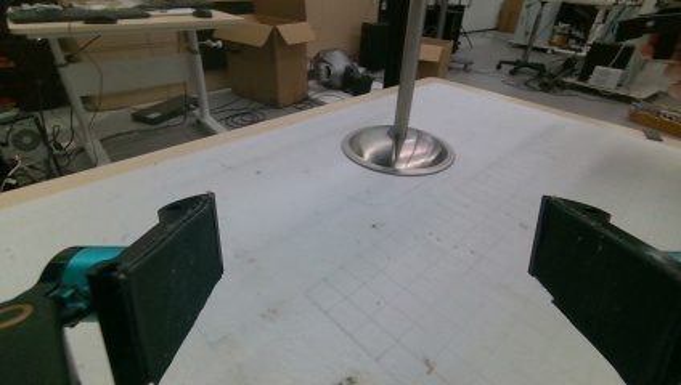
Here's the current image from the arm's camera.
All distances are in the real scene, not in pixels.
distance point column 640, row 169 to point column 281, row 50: 7ft.
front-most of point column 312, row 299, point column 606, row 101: Point column 312, row 299.
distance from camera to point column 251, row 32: 7ft.
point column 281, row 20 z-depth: 8ft.
